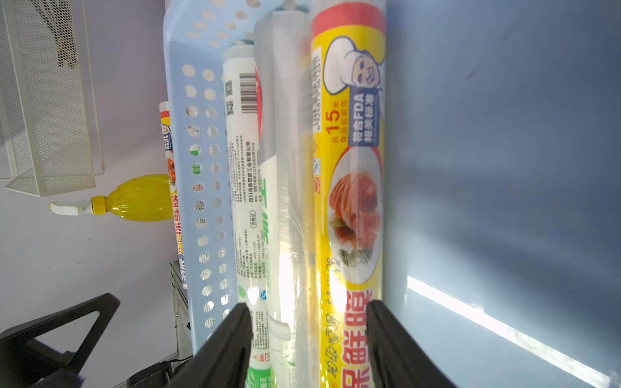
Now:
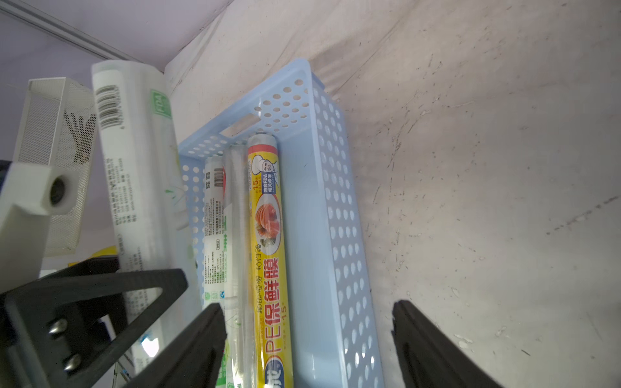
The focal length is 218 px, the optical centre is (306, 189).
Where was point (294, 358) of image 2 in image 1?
out of view
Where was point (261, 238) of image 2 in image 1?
[342, 247]
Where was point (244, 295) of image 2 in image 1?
[301, 324]
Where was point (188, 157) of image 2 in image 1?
[192, 48]
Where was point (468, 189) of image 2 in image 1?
out of view
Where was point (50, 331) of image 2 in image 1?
out of view
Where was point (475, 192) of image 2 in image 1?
out of view
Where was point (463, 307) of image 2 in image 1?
out of view
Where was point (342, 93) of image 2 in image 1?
out of view
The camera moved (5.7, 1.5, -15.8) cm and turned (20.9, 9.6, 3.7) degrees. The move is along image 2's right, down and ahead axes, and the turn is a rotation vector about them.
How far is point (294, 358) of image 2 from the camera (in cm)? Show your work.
Match in image 1: out of view, so can't triangulate
Estimated depth ≈ 25.7 cm
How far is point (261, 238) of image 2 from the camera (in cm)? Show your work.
Match in image 1: (342, 247)
Lens distortion: small
With the camera's turn undone = (342, 247) rotated by (-20.9, -9.6, -3.7) degrees = (315, 342)
Shift in y = 342 − 238 = 104 px
Pixels from centre = 342 − 189 = 153 px
Depth = (focal length × move down − pixels from centre × move ahead) / shift = (218 × 1.5 − 153 × (-15.8)) / 104 = (327 − (-2417.4)) / 104 = 2744.4 / 104 = 26.4 cm
